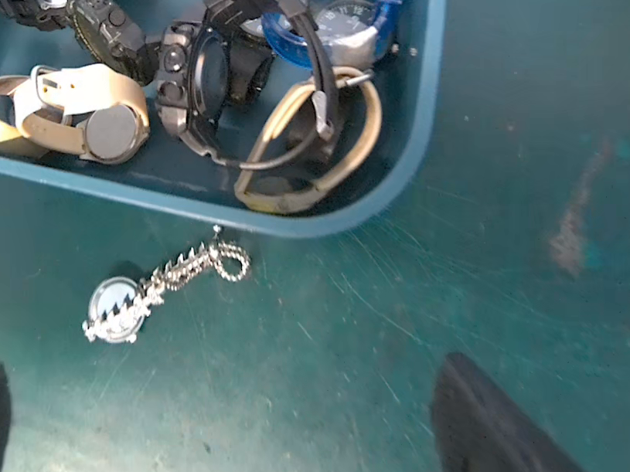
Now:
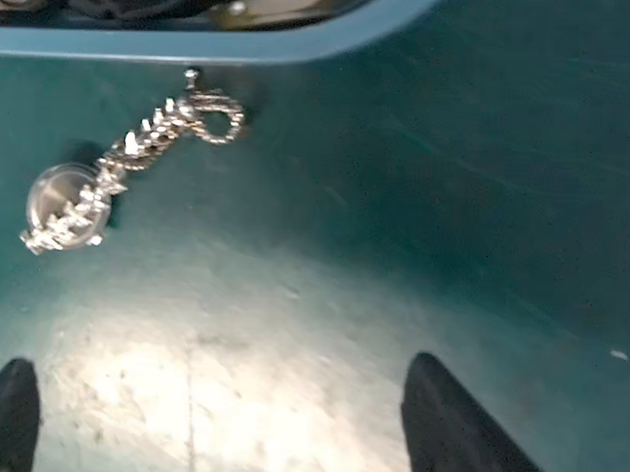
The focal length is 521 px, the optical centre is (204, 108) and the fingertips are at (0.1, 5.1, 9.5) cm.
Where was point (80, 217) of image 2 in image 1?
[127, 318]
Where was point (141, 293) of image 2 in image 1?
[156, 386]
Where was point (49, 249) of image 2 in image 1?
[99, 339]
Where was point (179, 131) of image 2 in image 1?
[204, 267]
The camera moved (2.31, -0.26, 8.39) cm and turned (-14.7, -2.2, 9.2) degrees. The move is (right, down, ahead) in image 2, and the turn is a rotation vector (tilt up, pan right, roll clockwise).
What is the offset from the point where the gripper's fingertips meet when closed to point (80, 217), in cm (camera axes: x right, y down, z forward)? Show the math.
Same point in image 1: (127, 318)
Lens distortion: small
Without the rotation = (127, 318) rotated by (14.7, 2.2, -9.2) degrees = (174, 181)
Parallax in x = 174 - 80 = 94 px
Pixels from centre = 174 - 204 = -30 px
Depth = (focal length · move right - pixels from centre · move ahead) / parallax = (521 · 2.31 - (-30) · 8.39) / 94 = (1203.51 - (-251.7)) / 94 = 1455.21 / 94 = 15.5 cm
Right of the camera ≈ -3.7 cm
Down from the camera ≈ 3.0 cm
From the fingertips = (right, down, depth) - fingertips = (-3.7, 3.0, 15.5) - (0.1, 5.1, 9.5) = (-3.8, -2.1, 6.0) cm
If I closed now, would that point be between the fingertips? no
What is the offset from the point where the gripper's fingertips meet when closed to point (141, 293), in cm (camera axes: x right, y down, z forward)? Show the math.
Same point in image 1: (156, 386)
Lens distortion: small
Without the rotation = (156, 386) rotated by (14.7, 2.2, -9.2) degrees = (210, 234)
Parallax in x = 210 - 141 = 69 px
Pixels from centre = 210 - 204 = 6 px
Depth = (focal length · move right - pixels from centre · move ahead) / parallax = (521 · 2.31 - 6 · 8.39) / 69 = (1203.51 - 50.34) / 69 = 1153.17 / 69 = 16.7 cm
Right of the camera ≈ -2.0 cm
Down from the camera ≈ 5.6 cm
From the fingertips = (right, down, depth) - fingertips = (-2.0, 5.6, 16.7) - (0.1, 5.1, 9.5) = (-2.1, 0.5, 7.2) cm
If I closed now, would that point be between the fingertips? no
